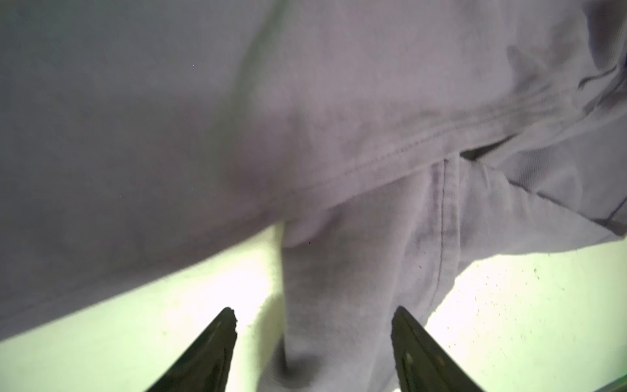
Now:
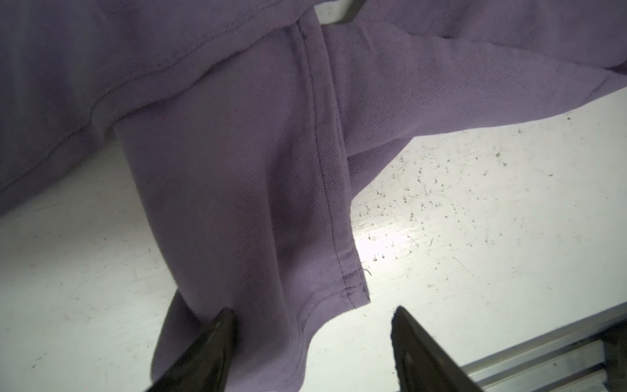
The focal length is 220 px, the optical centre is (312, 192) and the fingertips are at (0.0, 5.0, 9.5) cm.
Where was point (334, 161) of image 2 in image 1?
[451, 265]
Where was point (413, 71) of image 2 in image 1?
[511, 213]
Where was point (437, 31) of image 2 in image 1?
[522, 184]
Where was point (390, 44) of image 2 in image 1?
[501, 188]
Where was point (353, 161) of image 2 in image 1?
[460, 266]
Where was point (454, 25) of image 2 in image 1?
[525, 181]
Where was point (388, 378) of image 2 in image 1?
out of view
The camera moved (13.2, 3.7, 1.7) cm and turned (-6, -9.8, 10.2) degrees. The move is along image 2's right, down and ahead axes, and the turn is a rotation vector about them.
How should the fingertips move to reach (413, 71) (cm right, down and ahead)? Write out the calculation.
Same point in image 1: (511, 213)
Lens distortion: small
Without the rotation = (511, 213) rotated by (6, 9.8, -10.2) degrees = (592, 145)
Parallax in x = 592 - 413 = 179 px
Pixels from centre = 592 - 312 = 280 px
Depth = (focal length · move right - pixels from centre · move ahead) / parallax = (220 · 13.2 - 280 · 1.7) / 179 = (2904 - 476) / 179 = 2428 / 179 = 13.6 cm
Right of the camera ≈ 6.2 cm
Down from the camera ≈ -7.1 cm
From the fingertips = (right, down, depth) - fingertips = (6.2, -7.1, 13.6) - (0.0, 5.0, 9.5) = (6.2, -12.1, 4.1) cm
Is that point where the fingertips would close? no
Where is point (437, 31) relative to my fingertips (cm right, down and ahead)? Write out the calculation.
Same point in image 1: (522, 184)
Lens distortion: small
Without the rotation = (522, 184) rotated by (6, 9.8, -10.2) degrees = (606, 106)
Parallax in x = 606 - 437 = 169 px
Pixels from centre = 606 - 312 = 294 px
Depth = (focal length · move right - pixels from centre · move ahead) / parallax = (220 · 13.2 - 294 · 1.7) / 169 = (2904 - 499.8) / 169 = 2404.2 / 169 = 14.2 cm
Right of the camera ≈ 8.1 cm
Down from the camera ≈ -9.8 cm
From the fingertips = (right, down, depth) - fingertips = (8.1, -9.8, 14.2) - (0.0, 5.0, 9.5) = (8.1, -14.8, 4.7) cm
Is that point where the fingertips would close? no
